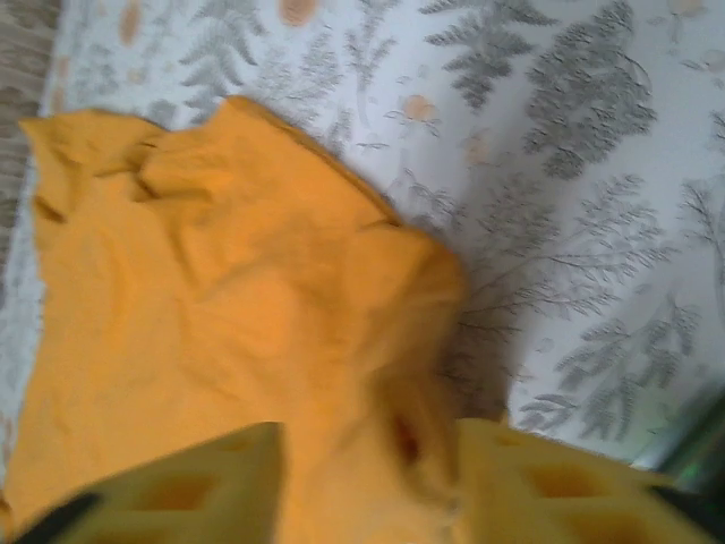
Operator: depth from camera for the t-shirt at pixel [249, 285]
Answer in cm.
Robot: Roughly 29.0cm from the viewpoint.
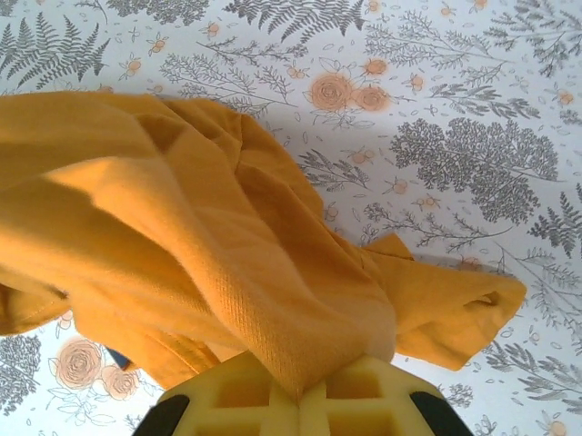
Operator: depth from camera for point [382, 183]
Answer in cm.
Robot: Roughly 33.2cm from the viewpoint.
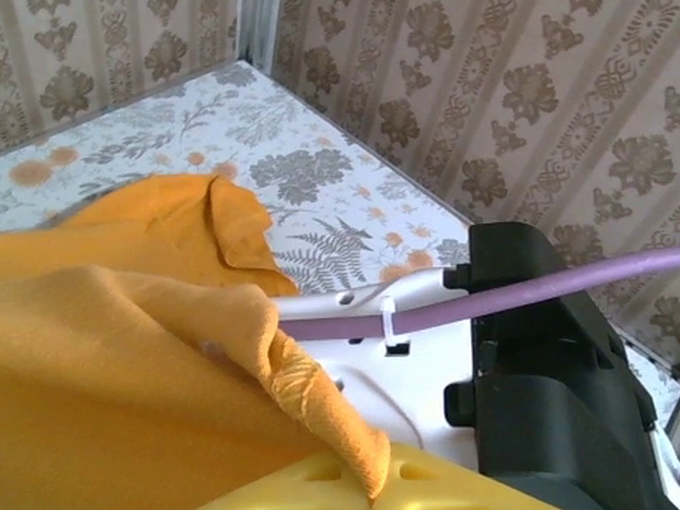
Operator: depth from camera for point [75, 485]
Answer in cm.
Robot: Roughly 15.8cm from the viewpoint.
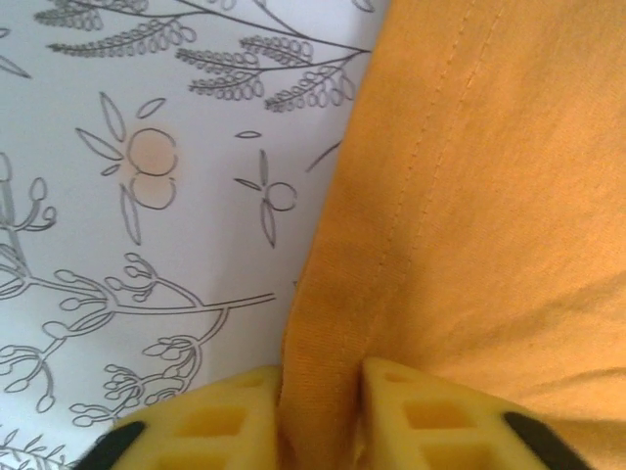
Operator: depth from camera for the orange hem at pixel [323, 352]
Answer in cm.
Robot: Roughly 8.3cm from the viewpoint.
